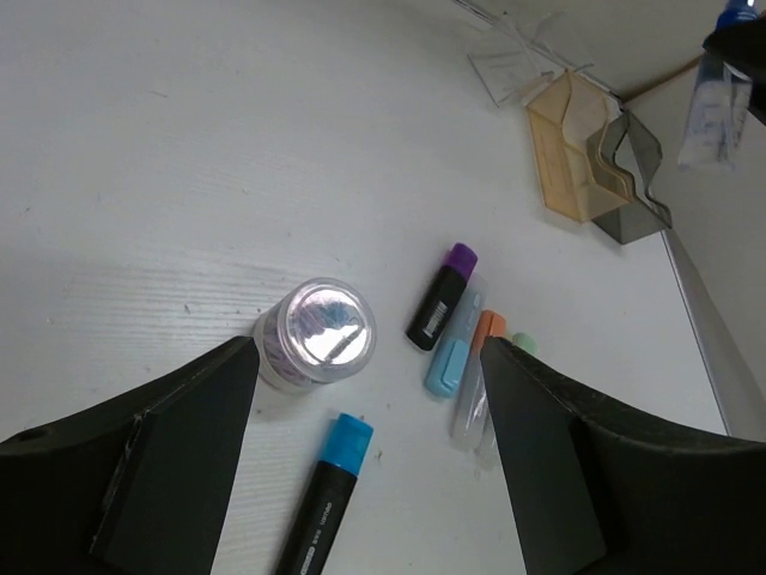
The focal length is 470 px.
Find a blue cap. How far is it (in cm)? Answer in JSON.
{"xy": [350, 436], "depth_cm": 28.7}
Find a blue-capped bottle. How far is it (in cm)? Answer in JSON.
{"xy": [719, 104], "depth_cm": 29.5}
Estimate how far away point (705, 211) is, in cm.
74.1
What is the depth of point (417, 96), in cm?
46.9
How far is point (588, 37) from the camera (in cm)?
71.7
